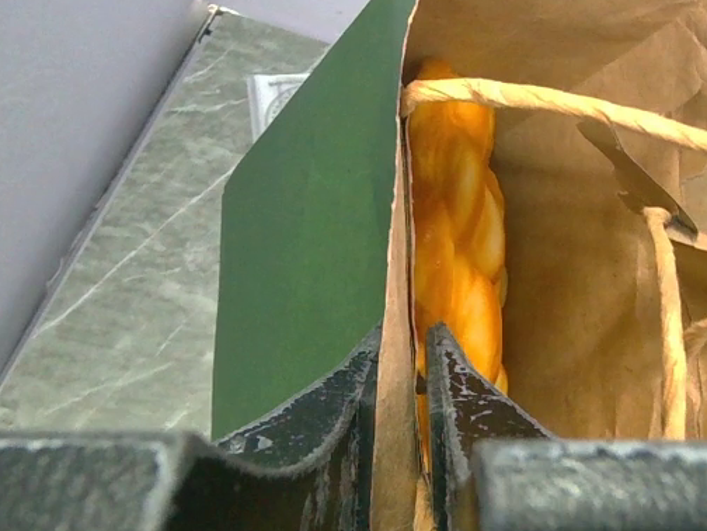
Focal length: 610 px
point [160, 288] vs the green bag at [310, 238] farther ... point [160, 288]
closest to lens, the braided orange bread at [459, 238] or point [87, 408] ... the braided orange bread at [459, 238]
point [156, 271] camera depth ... 53.2 cm
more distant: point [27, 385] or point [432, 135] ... point [27, 385]
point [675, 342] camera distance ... 19.1 cm
